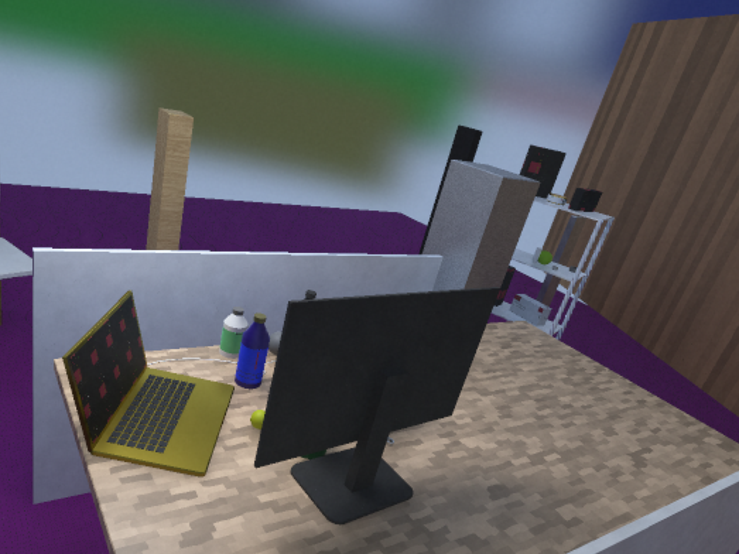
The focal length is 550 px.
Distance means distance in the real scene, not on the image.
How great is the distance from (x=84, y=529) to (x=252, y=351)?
37.14 inches

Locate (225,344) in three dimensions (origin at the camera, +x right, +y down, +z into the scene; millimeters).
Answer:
(-386, 183, 1420)

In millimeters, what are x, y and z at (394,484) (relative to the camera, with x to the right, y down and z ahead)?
(52, 433, 1115)

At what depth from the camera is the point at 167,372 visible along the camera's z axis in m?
1.268

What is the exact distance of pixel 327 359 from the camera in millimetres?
890

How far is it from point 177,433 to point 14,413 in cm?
138.9

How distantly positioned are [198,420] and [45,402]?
0.731 meters

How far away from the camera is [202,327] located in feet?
5.777

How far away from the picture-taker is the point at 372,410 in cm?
100.2

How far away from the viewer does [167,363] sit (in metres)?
1.324

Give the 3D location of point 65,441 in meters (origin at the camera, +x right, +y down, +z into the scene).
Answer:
(-0.970, 0.529, 1.619)

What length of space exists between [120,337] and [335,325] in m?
0.543

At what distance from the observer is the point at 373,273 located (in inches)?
83.72

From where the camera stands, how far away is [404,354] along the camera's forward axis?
1.019 metres

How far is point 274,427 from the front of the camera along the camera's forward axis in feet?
2.875

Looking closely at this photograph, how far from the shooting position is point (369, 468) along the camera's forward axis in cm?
105.6
